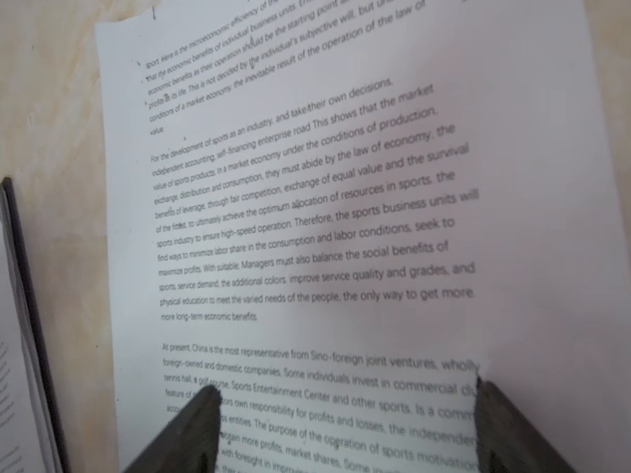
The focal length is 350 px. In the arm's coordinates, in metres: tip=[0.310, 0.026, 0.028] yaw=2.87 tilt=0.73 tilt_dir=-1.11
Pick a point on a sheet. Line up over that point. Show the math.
Sheet: pixel (367, 232)
Where the gripper would land: (376, 376)
Error right in the picture ≈ -0.003 m
Error up in the picture ≈ 0.043 m
Picture right, in the arm's axes = (cos(yaw), sin(yaw)) = (cos(2.87), sin(2.87)) = (-0.963, 0.268)
Picture up, in the arm's axes = (-sin(yaw), cos(yaw)) = (-0.268, -0.963)
Move = error right × picture right + error up × picture up = -0.003 × (-0.963, 0.268) + 0.043 × (-0.268, -0.963) = (-0.009, -0.042) m
Target = tip + move = (0.310, 0.026) + (-0.009, -0.042) = (0.301, -0.016) m
Distance to move = √((-0.009)² + (-0.042)²) = 0.043 m
Lined up before the move (within 0.02 m)? 0.043 ≥ 0.02, so no
